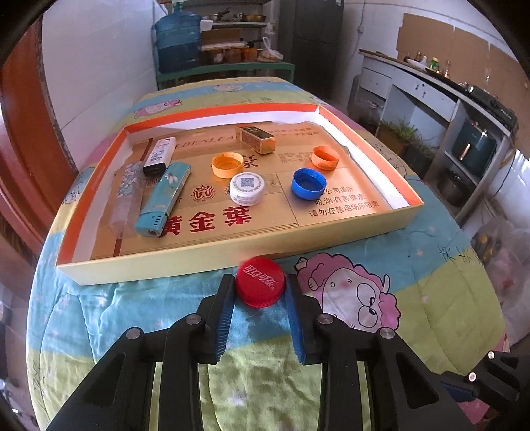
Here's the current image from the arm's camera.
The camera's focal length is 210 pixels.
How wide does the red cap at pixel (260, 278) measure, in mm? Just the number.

29

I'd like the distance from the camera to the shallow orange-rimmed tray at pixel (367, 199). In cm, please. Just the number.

18.4

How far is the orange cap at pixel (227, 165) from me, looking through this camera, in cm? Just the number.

19.1

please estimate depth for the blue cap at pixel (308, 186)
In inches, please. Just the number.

7.1

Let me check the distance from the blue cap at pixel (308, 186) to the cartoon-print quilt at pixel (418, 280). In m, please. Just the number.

0.131

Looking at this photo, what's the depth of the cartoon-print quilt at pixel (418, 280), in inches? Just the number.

5.1

